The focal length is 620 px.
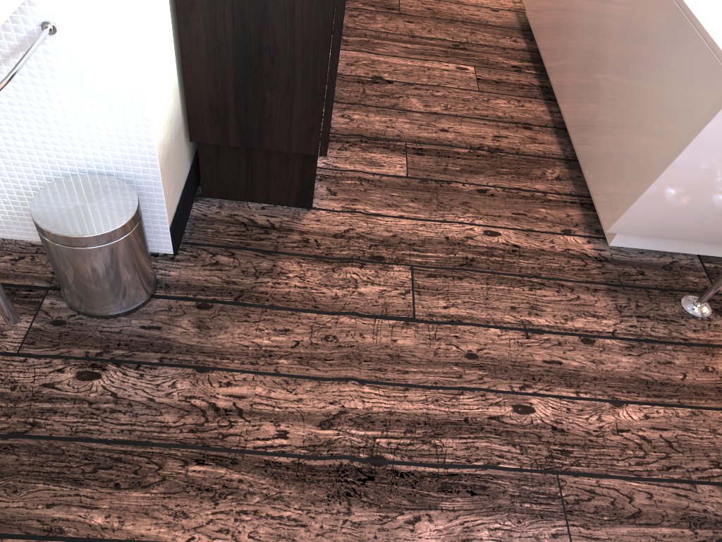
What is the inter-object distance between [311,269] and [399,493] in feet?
2.14

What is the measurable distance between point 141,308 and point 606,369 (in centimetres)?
117

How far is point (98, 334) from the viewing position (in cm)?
146

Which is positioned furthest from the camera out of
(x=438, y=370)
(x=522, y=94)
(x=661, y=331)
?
(x=522, y=94)

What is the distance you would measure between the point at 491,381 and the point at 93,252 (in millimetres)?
947

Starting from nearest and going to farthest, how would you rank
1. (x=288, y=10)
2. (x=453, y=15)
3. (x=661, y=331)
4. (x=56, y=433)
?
(x=56, y=433) < (x=288, y=10) < (x=661, y=331) < (x=453, y=15)

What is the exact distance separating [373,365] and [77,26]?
0.93m

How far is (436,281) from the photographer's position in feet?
5.63

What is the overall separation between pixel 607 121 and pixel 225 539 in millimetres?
1524

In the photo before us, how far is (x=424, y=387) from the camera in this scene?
58.3 inches

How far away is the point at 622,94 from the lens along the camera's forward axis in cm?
174

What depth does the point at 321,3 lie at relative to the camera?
1360 millimetres

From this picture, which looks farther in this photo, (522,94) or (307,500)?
(522,94)

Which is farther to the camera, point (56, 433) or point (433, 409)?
point (433, 409)

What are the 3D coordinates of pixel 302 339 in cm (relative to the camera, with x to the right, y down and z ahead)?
(-14, 11, 152)

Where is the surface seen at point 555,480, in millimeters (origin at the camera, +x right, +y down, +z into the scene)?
(427, 405, 1369)

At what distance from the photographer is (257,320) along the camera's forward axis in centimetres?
155

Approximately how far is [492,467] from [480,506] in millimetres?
96

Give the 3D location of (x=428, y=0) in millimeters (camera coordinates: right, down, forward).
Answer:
(326, -1429, 3022)

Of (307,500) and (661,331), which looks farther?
(661,331)

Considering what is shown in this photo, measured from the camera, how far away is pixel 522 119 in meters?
2.36

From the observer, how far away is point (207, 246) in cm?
169

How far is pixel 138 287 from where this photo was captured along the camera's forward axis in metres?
1.47
